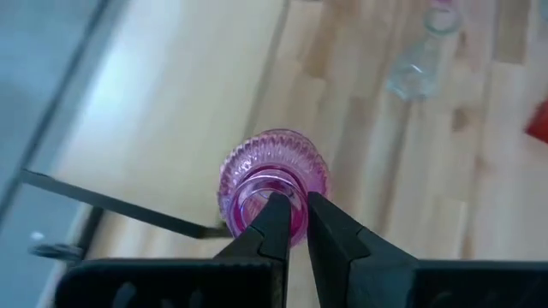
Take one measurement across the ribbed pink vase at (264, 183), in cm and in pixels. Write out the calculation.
Real span ≈ 5.1 cm
Endpoints: (220, 177), (328, 193)
Apparent span = √((328 − 220)² + (193 − 177)²) = 109 px
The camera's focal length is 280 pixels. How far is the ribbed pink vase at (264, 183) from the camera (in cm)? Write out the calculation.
Depth = focal length × real span / apparent span = 280 × 5.1 / 109 = 13.1 cm
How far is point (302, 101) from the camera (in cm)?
42.9
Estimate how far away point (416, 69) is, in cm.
41.0
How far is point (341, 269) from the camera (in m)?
0.064
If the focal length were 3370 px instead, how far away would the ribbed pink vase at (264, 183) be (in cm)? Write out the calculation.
Depth = focal length × real span / apparent span = 3370 × 5.1 / 109 = 157.7 cm
